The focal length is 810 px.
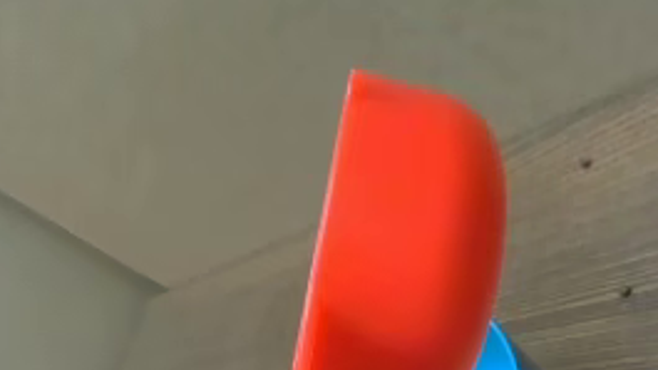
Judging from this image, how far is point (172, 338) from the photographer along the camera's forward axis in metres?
0.97

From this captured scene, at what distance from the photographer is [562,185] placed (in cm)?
53.5

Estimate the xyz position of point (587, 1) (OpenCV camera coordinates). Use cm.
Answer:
(15.5, -11.0, 49.1)

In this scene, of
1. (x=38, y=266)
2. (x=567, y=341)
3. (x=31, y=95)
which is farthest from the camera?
(x=38, y=266)

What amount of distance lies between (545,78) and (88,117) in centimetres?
43.0

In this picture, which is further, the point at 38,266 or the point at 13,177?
the point at 38,266

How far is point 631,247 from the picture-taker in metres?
0.46

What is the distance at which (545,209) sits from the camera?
536 mm

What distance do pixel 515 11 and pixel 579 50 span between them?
51mm

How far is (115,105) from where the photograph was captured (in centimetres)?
73.5

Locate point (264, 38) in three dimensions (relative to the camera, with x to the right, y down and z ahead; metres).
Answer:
(-0.048, -0.108, 0.603)

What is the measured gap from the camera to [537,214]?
0.54 meters

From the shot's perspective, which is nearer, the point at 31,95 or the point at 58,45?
the point at 58,45

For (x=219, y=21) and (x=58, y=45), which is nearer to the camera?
(x=219, y=21)

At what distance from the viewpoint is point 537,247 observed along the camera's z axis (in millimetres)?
520

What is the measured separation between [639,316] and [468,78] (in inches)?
8.61

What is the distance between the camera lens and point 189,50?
64.0 cm

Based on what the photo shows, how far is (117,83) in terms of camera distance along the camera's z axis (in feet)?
2.31

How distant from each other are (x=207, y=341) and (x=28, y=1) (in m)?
0.40

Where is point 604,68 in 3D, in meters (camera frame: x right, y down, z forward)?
(0.179, -0.075, 0.529)

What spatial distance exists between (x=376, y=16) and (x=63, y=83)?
325 mm

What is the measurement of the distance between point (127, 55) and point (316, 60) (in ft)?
0.55

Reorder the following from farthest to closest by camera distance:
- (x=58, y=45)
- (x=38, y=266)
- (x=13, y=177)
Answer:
(x=38, y=266), (x=13, y=177), (x=58, y=45)
